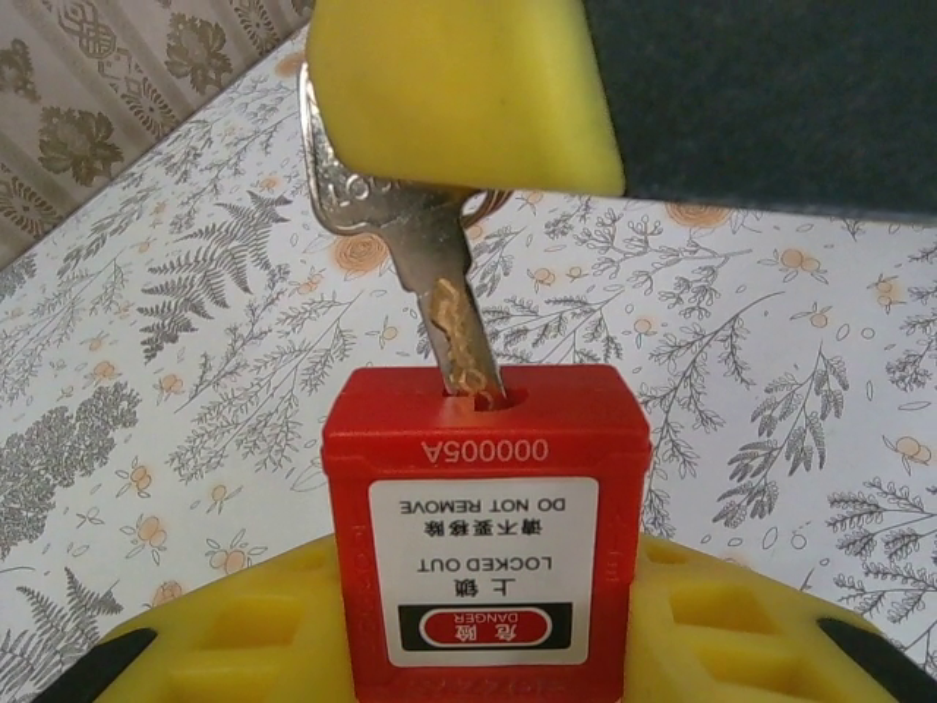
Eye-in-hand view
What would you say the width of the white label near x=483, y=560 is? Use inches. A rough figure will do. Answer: Approx. 1 inch
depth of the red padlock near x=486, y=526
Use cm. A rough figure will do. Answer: Approx. 7 centimetres
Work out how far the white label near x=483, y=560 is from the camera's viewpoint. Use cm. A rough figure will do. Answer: Approx. 7 centimetres
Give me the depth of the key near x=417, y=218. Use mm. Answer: Approx. 64 millimetres
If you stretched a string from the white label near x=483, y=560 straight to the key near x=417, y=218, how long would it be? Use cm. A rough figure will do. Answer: Approx. 4 centimetres
